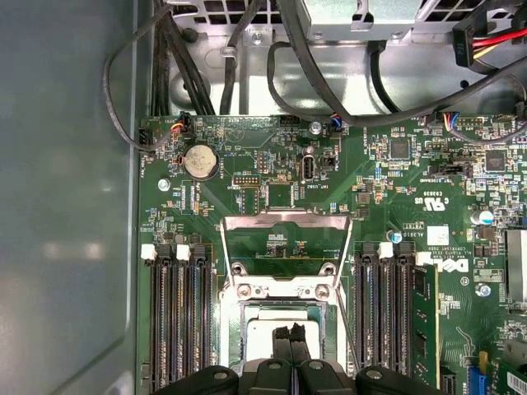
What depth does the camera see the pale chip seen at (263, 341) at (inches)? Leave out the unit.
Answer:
7.4
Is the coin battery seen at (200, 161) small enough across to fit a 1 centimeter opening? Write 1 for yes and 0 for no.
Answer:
0
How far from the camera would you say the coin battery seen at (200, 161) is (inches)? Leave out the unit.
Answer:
7.8
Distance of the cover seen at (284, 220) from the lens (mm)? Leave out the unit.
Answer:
197
